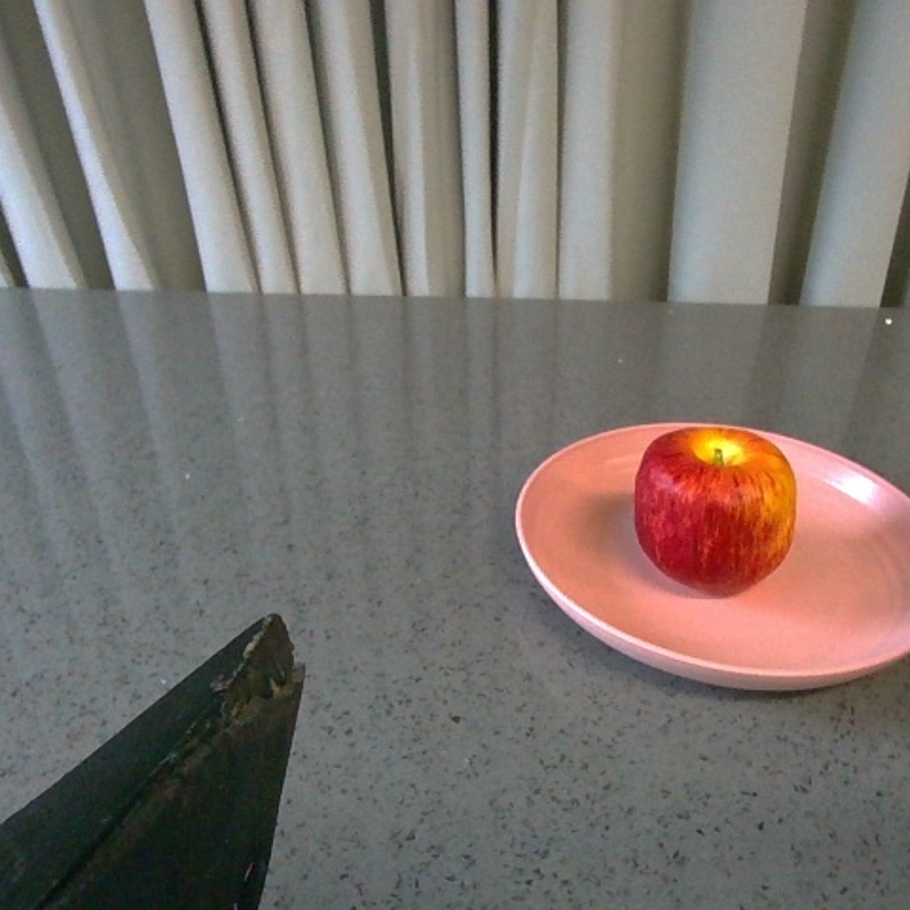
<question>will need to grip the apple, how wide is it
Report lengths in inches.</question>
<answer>The real-world width of the apple is close to 2.6 inches.</answer>
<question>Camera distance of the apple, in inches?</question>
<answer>The distance between the lens and the apple is 11.9 inches.</answer>
